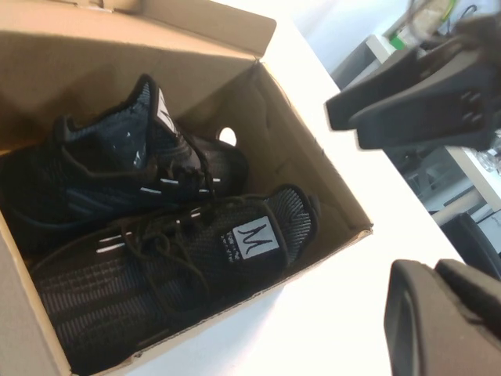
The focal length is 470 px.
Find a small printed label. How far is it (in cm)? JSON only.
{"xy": [254, 236], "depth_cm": 34.2}
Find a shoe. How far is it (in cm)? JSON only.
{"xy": [129, 285], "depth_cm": 31.5}
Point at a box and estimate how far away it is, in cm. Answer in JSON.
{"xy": [73, 59], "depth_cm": 33.5}
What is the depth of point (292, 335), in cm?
47.9
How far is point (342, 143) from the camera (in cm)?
81.1
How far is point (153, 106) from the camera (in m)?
0.345
